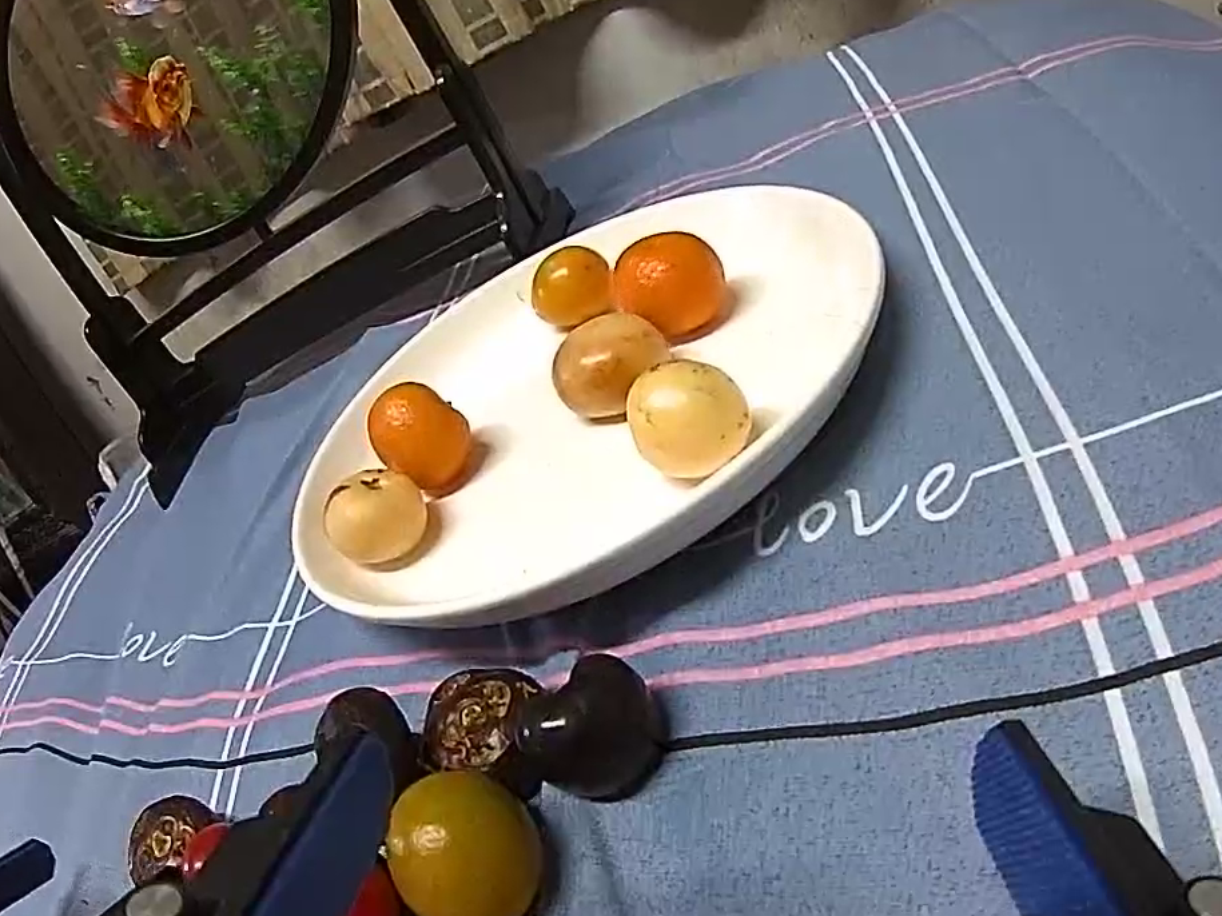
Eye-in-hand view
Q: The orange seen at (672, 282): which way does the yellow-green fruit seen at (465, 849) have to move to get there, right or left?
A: right
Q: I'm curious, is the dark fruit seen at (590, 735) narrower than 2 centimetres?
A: no
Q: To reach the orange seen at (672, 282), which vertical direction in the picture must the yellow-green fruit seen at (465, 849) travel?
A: up
